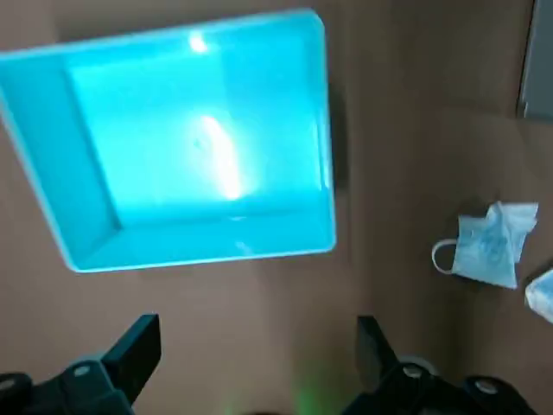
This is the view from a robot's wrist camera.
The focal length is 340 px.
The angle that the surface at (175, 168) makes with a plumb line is 90°.
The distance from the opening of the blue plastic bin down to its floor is 9.5 cm.
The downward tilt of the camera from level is 68°.
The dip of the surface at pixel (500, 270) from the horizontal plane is 36°.
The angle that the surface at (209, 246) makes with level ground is 85°.
